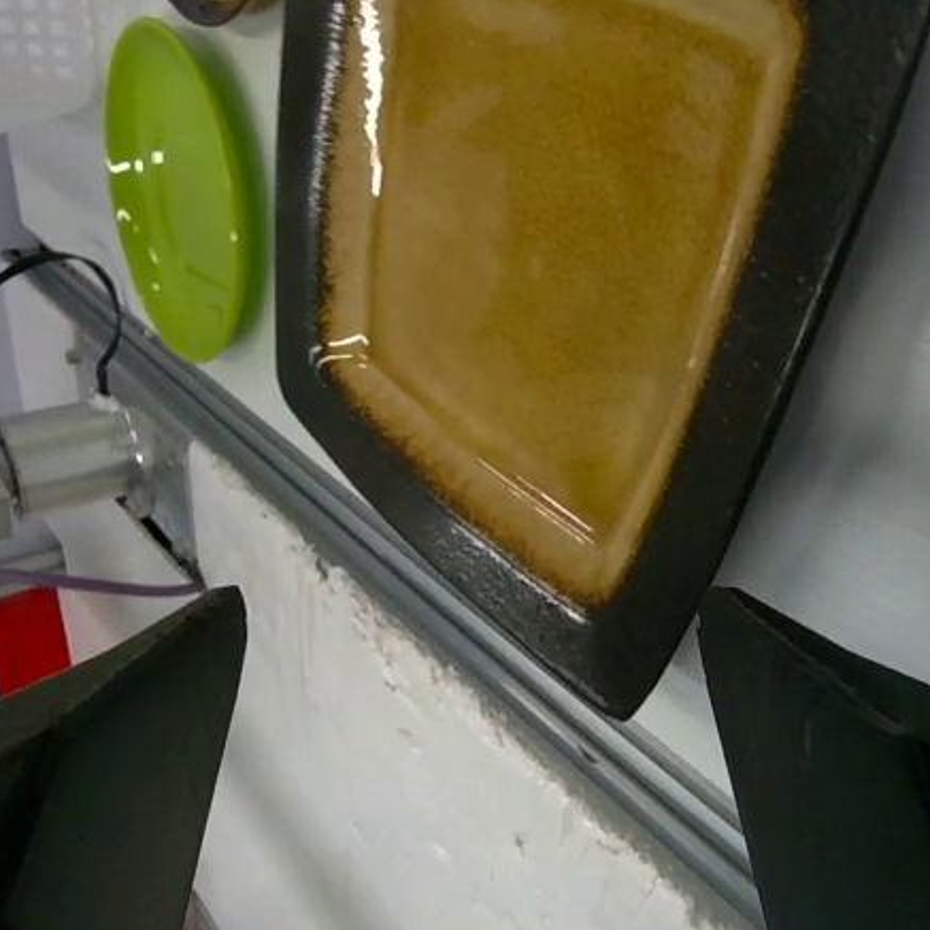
the lime green plate at x=181, y=152 lateral side relative to the gripper = left
measured fingertip distance to the dark-rimmed square plate at x=560, y=441 (cm) = 9.3
the lime green plate at x=181, y=152 approach-axis distance ahead of gripper (cm) = 28.3
